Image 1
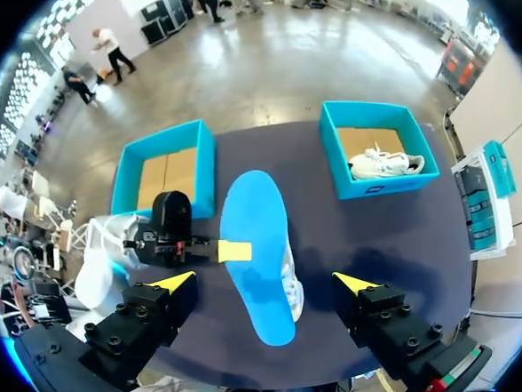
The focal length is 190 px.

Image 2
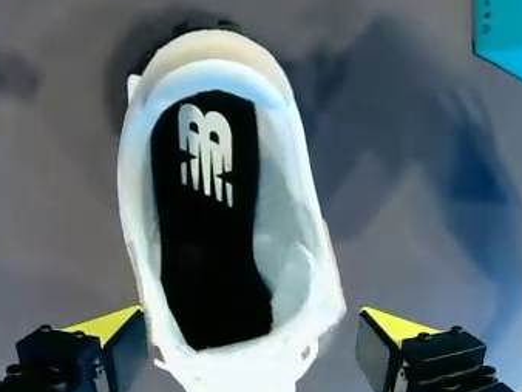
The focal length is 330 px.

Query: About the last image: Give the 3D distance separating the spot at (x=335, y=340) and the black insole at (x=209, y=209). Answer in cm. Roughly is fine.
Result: 20 cm
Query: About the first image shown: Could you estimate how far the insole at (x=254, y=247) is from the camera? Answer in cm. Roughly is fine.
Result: 22 cm
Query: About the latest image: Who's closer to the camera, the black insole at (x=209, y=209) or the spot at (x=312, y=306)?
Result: the spot at (x=312, y=306)
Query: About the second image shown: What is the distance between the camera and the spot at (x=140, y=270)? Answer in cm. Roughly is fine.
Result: 13 cm
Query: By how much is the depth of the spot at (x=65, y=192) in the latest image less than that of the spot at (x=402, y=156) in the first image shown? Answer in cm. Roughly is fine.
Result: 26 cm
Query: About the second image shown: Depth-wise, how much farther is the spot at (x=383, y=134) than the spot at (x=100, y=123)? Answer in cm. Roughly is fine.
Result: 5 cm
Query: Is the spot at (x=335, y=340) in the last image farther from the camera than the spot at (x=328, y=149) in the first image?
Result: no
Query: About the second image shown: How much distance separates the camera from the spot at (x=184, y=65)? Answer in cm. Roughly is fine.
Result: 9 cm
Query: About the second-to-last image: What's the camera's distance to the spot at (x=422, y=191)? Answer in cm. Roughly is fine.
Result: 53 cm
